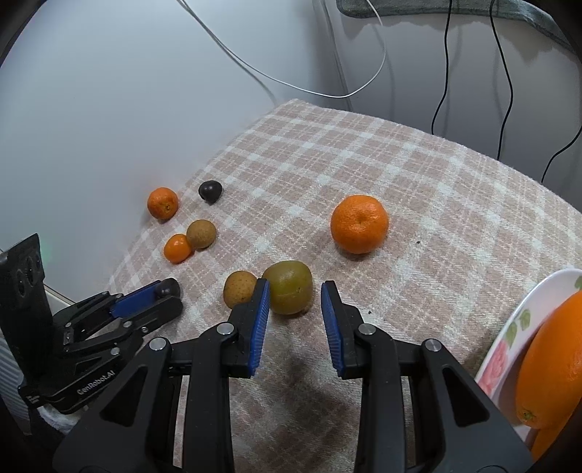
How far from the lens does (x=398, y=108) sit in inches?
15.04

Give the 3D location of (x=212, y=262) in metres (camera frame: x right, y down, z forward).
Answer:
(-0.073, 0.028, 0.194)

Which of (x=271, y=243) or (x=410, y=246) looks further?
(x=271, y=243)

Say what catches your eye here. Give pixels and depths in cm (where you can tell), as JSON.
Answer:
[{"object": "flowered white plate", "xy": [509, 328]}, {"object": "mandarin", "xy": [358, 224], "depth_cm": 13.7}, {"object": "brown kiwi", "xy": [238, 287], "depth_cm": 14.6}, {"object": "green-brown kiwi", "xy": [289, 291], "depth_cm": 12.5}]

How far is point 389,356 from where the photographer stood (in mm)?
61

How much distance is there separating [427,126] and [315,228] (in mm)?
381

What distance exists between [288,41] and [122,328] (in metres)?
0.440

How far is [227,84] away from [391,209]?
279 mm

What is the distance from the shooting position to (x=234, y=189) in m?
0.246

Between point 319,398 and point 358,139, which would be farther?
point 358,139

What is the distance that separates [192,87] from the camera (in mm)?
233

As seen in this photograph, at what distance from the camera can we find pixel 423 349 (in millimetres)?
61

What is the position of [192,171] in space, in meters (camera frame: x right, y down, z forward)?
(-0.145, -0.087, 0.295)

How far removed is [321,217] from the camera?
0.184 m

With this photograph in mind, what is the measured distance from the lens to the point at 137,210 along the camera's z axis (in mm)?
257

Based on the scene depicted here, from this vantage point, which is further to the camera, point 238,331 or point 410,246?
point 410,246

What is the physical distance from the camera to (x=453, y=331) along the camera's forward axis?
103 millimetres

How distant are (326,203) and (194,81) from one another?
0.793 feet
